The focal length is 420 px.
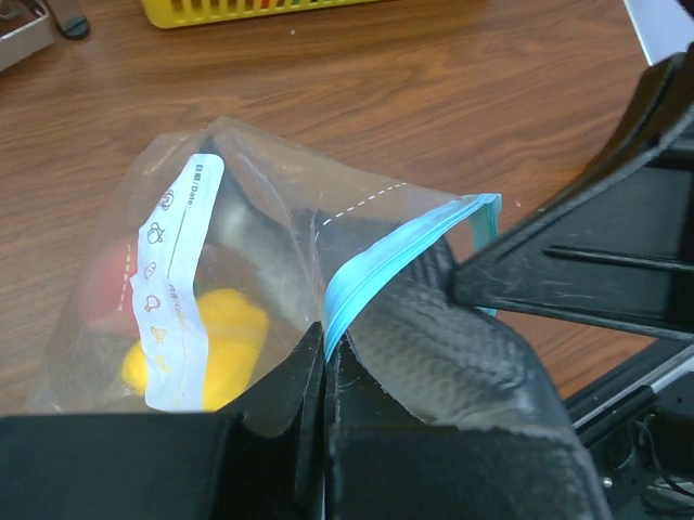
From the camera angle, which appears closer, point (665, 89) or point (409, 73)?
point (665, 89)

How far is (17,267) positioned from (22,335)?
4.9 centimetres

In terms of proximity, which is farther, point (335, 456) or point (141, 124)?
point (141, 124)

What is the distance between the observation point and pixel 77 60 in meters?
0.33

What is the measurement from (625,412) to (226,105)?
1.652ft

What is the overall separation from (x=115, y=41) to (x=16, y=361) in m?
0.26

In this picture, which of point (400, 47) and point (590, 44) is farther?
point (590, 44)

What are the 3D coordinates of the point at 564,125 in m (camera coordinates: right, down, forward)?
(0.243, -0.160, 0.484)

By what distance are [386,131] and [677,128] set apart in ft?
0.98

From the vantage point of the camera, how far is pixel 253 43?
1.243 feet

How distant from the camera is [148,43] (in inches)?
13.79

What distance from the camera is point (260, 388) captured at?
0.295 ft

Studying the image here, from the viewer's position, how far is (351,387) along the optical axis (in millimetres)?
92

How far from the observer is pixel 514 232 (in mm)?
155

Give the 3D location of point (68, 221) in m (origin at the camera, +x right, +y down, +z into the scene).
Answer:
(-0.215, -0.032, 0.316)

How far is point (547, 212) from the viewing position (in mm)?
151

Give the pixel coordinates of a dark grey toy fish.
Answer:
(461, 347)

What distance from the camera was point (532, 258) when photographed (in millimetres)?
153

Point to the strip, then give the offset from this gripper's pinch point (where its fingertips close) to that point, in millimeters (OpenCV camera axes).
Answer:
(331,343), offset (2, -1, -24)
